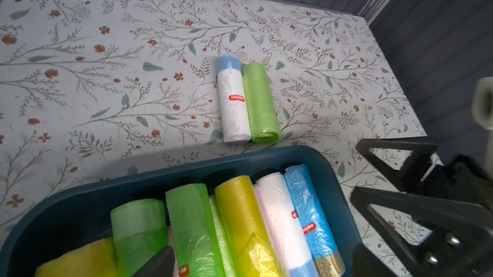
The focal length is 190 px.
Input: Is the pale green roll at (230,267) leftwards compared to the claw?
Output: yes
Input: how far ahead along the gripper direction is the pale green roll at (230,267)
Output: 6.6 cm
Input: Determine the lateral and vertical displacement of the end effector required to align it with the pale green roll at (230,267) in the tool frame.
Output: left: 3.3 cm, down: 11.3 cm
